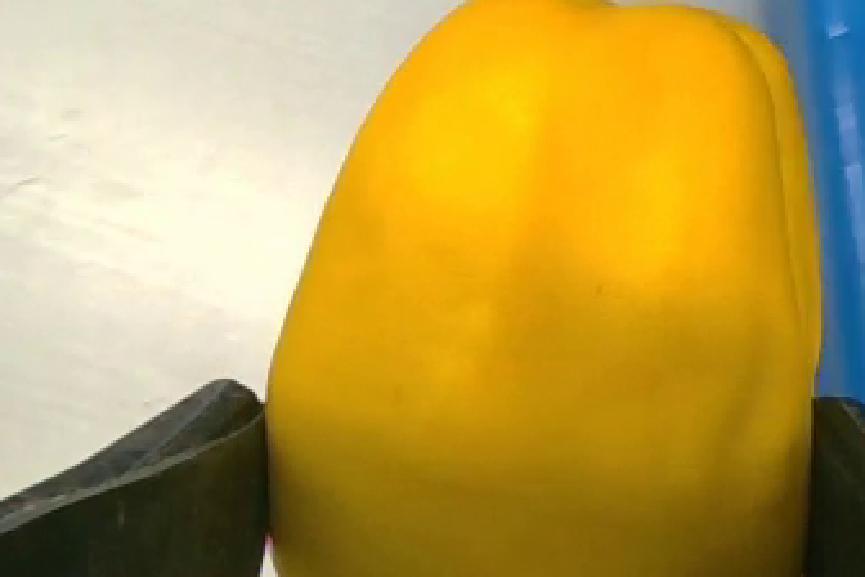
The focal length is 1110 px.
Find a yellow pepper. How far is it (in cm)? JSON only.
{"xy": [549, 349], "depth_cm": 11.7}
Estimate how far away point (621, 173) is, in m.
0.118
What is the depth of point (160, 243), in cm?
35.5
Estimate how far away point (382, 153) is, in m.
0.123
